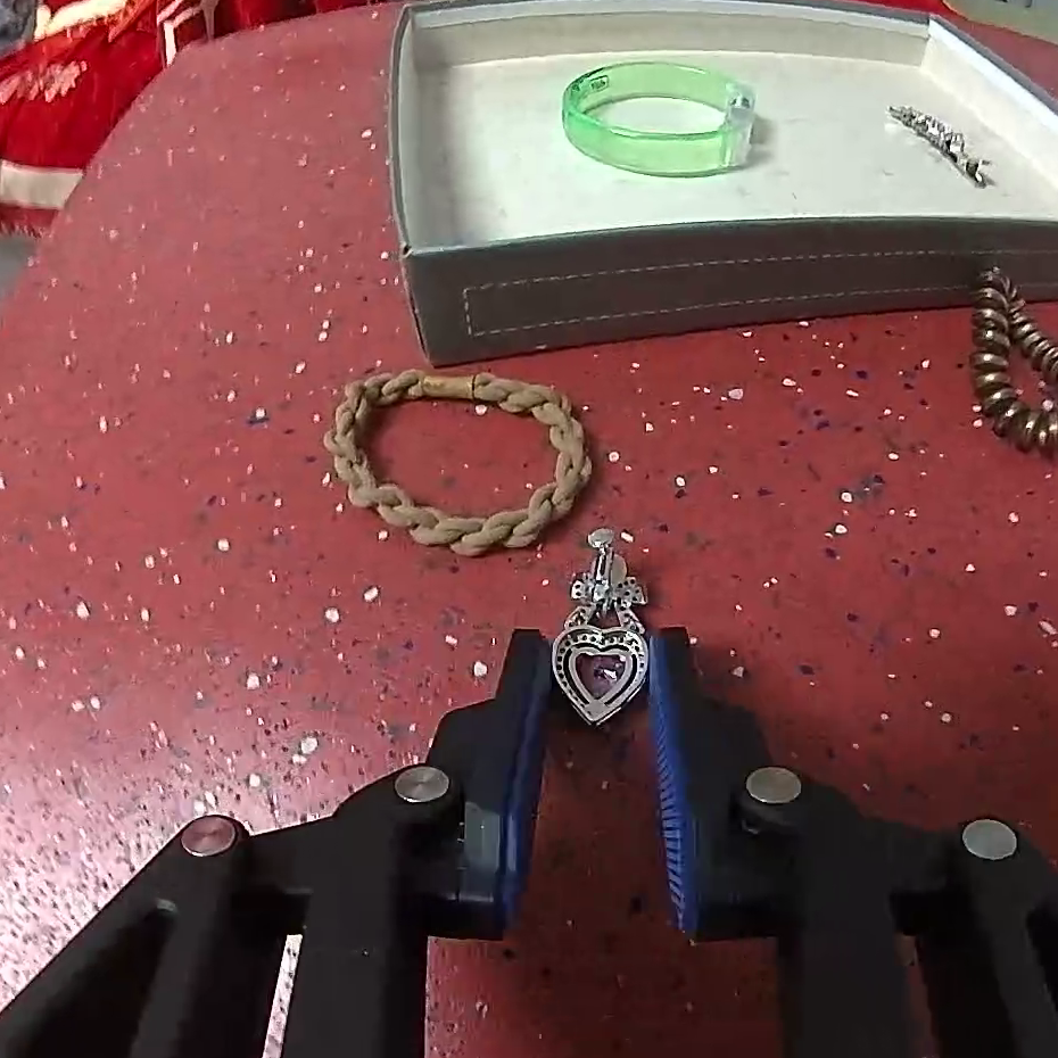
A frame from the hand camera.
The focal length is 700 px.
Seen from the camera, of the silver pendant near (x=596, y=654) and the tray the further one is the tray.
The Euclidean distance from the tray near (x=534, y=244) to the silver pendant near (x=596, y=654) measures nine centimetres.
